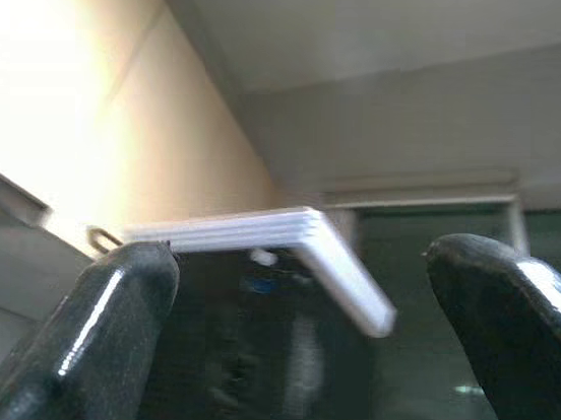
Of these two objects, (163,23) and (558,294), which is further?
(163,23)

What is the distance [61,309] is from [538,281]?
0.257 ft

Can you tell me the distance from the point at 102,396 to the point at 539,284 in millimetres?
73

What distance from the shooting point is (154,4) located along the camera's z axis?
91.3 cm

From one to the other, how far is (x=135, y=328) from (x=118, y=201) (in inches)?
32.32

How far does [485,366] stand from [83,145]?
2.717 feet

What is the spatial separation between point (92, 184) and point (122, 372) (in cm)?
80.0

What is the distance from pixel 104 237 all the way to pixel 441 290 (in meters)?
0.805

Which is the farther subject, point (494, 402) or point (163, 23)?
point (163, 23)

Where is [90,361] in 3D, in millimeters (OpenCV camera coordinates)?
(-29, 23, 62)

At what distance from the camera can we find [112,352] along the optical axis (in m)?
0.067

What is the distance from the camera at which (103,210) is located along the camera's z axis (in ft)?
2.649

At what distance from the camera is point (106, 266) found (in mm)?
76

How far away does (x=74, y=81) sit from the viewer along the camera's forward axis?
77.3 cm

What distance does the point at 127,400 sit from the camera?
7.4 cm

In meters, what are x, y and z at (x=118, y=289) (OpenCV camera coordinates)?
(-0.028, 0.014, 0.071)

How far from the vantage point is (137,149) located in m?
0.881

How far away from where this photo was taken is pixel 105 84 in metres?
0.817

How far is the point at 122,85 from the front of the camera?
2.779 feet

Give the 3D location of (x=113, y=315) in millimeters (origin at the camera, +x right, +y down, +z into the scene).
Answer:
(-27, 17, 67)

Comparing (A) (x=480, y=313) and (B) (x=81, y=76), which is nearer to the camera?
(A) (x=480, y=313)
